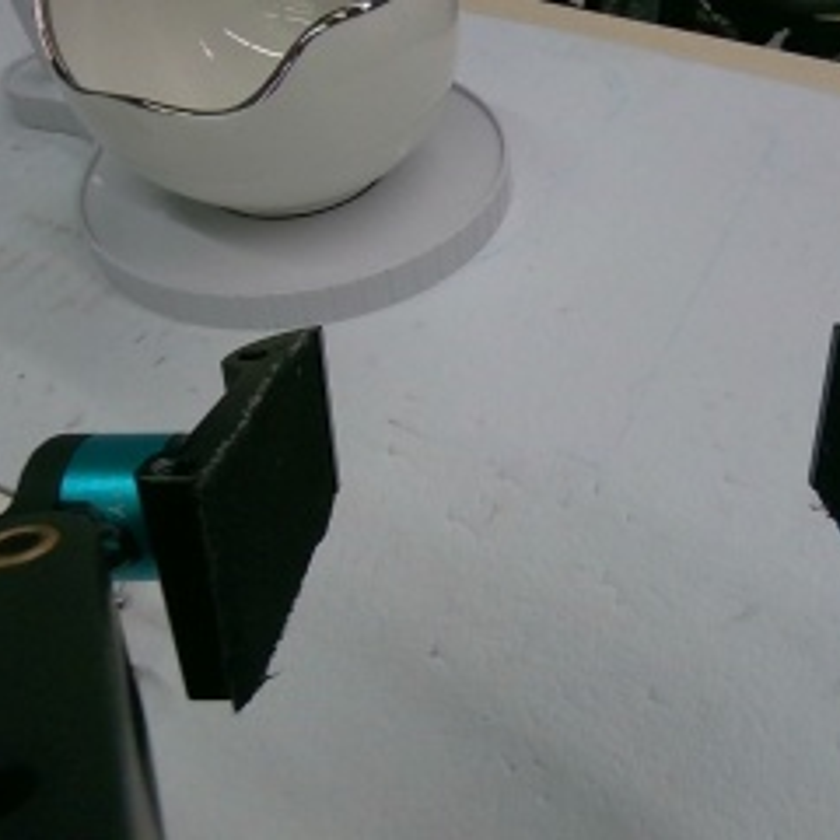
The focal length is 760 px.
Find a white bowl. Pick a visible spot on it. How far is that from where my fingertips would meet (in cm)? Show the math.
Where the fingertips would meet: pixel (573, 463), depth ≈ 11.2 cm
White bowl: pixel (260, 99), depth ≈ 21.5 cm
Ahead = object depth - fingertip depth = 21.5 - 11.2 = 10.3 cm
Right of the fingertips ≈ -8.0 cm
Down from the fingertips ≈ -9.7 cm
Total distance = √(ahead² + right² + down²) = √(10.3² + (-8.0)² + (-9.7)²) = 16.3 cm
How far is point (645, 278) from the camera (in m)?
0.274
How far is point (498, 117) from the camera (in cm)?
34.7
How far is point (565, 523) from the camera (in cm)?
20.8
